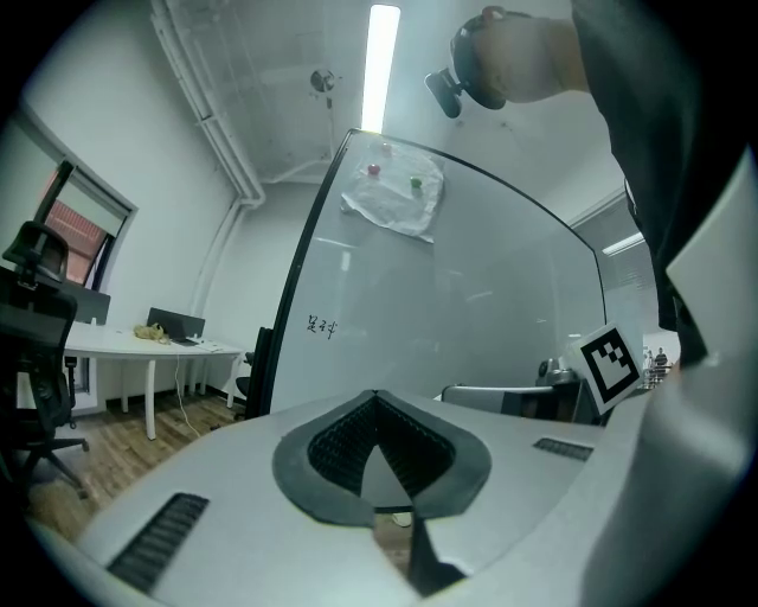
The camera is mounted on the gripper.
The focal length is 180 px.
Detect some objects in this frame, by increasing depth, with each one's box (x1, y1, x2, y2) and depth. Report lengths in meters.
1. large whiteboard: [270, 132, 605, 413], 0.362 m
2. white cloth: [341, 142, 444, 243], 0.363 m

